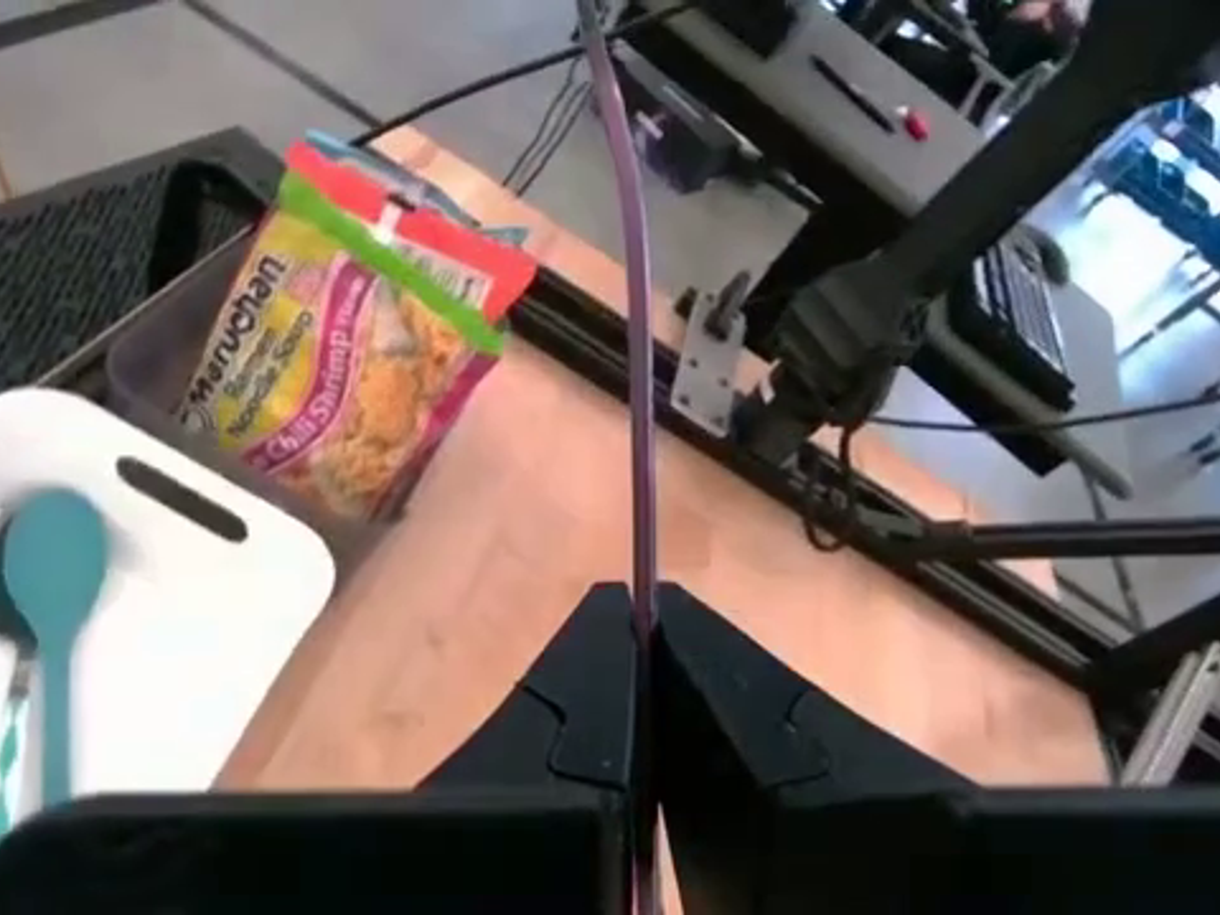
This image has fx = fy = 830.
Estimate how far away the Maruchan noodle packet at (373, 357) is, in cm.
36.5
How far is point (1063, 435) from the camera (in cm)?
84.3
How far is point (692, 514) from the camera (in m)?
0.577
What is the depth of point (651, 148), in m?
3.081
